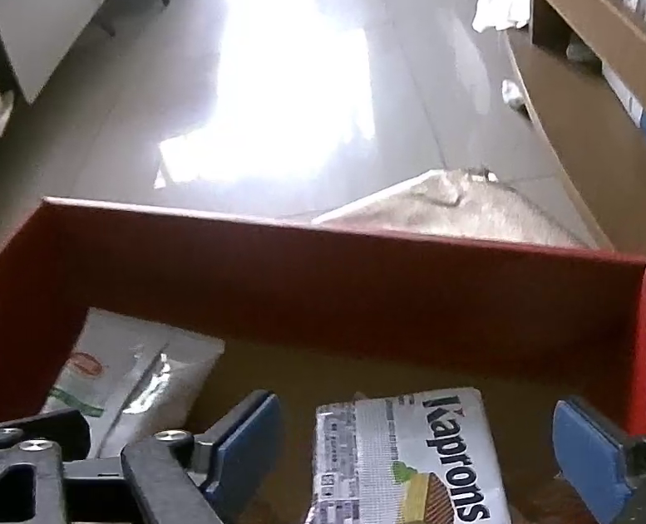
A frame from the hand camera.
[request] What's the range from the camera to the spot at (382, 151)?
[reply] ~873mm
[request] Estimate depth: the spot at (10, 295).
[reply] ~264mm
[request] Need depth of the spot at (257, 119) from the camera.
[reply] ~998mm
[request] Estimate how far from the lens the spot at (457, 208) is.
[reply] ~320mm
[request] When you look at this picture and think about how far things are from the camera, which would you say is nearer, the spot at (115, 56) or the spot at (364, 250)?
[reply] The spot at (364, 250)
